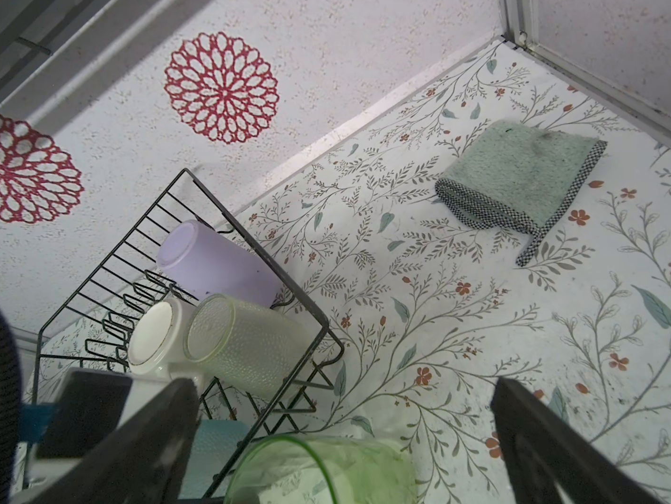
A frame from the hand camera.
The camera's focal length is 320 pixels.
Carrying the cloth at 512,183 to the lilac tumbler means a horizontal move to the left in the frame.
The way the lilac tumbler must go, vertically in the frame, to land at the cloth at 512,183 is up.
